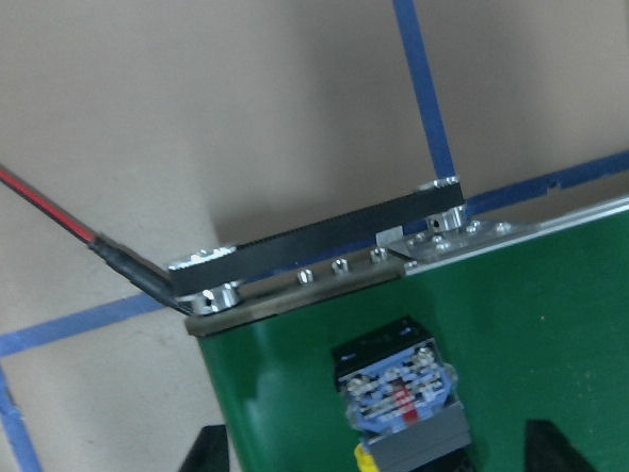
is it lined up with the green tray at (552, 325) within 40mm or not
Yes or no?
no
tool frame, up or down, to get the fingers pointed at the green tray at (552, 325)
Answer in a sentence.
In the tool frame, the vertical direction toward the green tray at (552, 325) is up.
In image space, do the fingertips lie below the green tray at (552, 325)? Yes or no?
Yes.
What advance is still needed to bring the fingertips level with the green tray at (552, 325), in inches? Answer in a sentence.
Along the tool axis, the green tray at (552, 325) sits beyond the tool tip by 1.3in.
